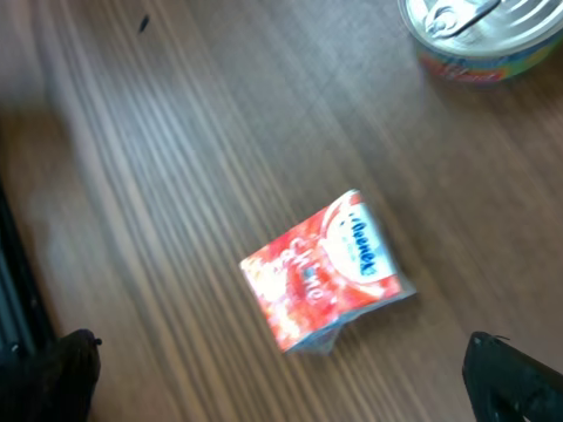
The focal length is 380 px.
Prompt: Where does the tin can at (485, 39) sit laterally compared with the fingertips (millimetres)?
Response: right: 84 millimetres

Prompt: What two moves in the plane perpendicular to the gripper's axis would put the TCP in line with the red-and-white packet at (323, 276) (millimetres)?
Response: right: 19 millimetres, down: 33 millimetres

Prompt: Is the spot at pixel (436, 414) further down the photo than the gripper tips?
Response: yes

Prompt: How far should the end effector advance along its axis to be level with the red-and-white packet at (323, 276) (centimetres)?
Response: roughly 8.0 centimetres

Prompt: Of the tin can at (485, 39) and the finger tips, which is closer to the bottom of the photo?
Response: the finger tips

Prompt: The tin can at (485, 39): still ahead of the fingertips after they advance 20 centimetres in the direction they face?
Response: no

